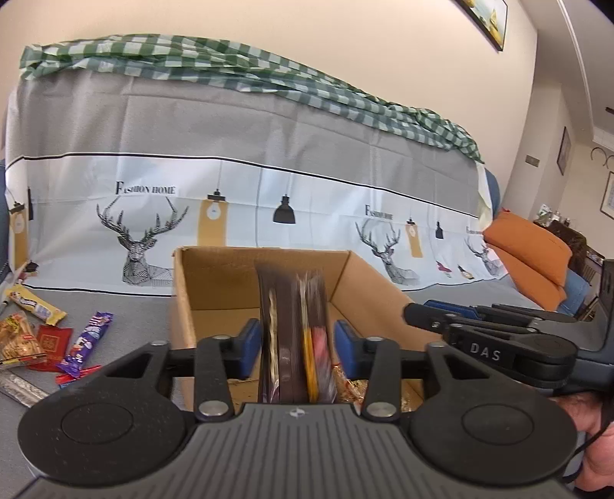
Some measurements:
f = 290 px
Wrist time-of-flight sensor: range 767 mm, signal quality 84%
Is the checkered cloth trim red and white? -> No, it's green and white.
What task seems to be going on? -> The gripper seems to be moving a dark packet into or out of a cardboard box.
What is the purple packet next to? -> A red packet.
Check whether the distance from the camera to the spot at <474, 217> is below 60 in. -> yep
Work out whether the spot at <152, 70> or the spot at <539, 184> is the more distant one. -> the spot at <539, 184>
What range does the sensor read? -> 767 mm
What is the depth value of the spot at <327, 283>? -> 18.7 in
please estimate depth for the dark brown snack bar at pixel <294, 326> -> 5.5 in
